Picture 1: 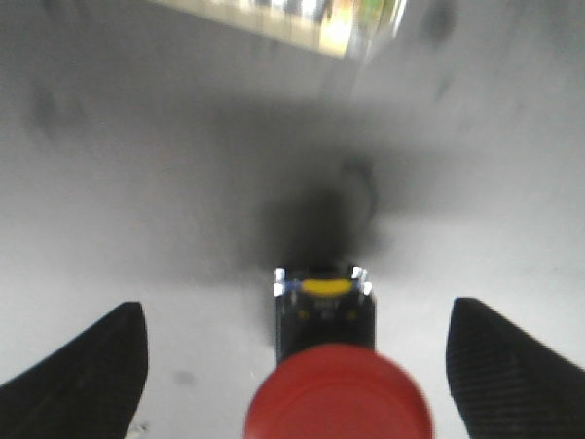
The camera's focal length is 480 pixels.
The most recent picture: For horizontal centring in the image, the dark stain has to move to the left.
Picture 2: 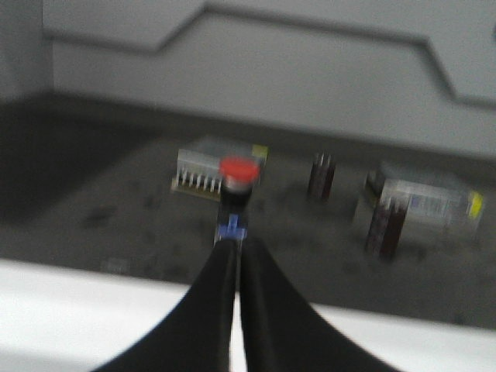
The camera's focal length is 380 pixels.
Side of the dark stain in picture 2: left.
